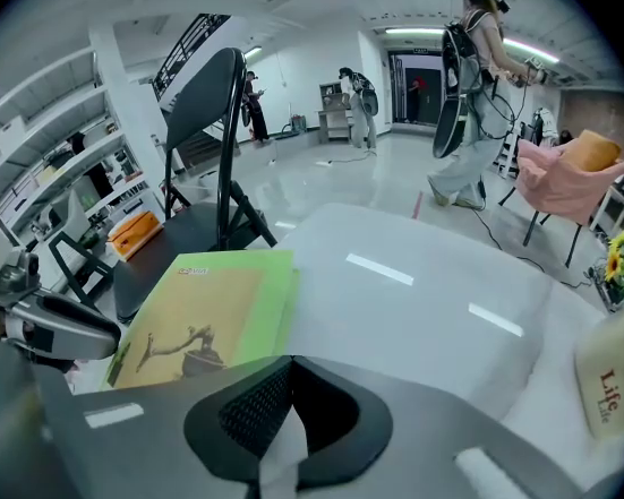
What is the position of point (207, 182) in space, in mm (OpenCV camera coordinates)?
(-1266, -865, 1856)

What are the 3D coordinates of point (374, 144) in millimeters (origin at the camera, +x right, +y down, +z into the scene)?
(1124, -1884, 2807)

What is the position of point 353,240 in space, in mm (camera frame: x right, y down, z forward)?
(53, -12, 217)

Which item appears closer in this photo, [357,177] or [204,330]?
[204,330]

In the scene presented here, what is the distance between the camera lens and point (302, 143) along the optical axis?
10.753 feet

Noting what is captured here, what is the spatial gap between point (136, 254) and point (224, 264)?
43.2 centimetres

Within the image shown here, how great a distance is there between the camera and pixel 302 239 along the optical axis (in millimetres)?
229

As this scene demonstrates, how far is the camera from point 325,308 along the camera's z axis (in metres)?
0.149

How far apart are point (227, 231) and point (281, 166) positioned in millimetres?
2463

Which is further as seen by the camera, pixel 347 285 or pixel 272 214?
pixel 272 214

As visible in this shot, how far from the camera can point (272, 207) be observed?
1.395m

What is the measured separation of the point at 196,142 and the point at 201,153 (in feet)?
1.574

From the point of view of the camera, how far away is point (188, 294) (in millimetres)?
141

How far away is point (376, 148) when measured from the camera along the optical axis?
8.652 feet

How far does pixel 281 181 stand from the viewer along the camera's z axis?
1.887 m

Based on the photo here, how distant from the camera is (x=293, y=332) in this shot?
5.27 inches

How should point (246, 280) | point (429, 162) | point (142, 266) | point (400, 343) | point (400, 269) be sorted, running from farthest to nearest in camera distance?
point (429, 162), point (142, 266), point (400, 269), point (246, 280), point (400, 343)

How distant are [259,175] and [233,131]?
2.237 metres

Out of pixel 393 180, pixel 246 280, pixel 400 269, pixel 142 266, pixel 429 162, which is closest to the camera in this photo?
pixel 246 280

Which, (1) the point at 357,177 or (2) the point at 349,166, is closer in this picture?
(1) the point at 357,177

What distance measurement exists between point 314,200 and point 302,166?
1.148m

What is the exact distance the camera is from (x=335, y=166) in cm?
202.8

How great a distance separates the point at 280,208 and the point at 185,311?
1.295 meters
